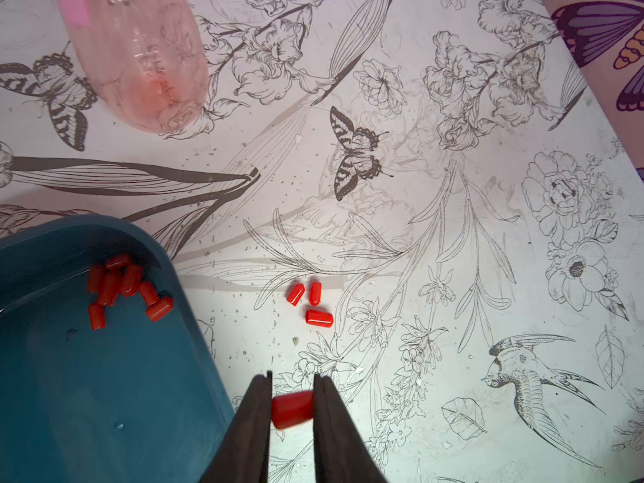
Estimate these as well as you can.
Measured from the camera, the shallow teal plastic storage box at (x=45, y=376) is 166 mm away.
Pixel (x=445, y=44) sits 328 mm from the camera.
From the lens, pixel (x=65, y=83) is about 196 mm away.
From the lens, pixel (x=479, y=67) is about 338 mm away.
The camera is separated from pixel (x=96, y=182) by 194 mm.
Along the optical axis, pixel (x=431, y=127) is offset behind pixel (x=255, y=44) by 49 mm.
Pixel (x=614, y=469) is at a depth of 309 mm.
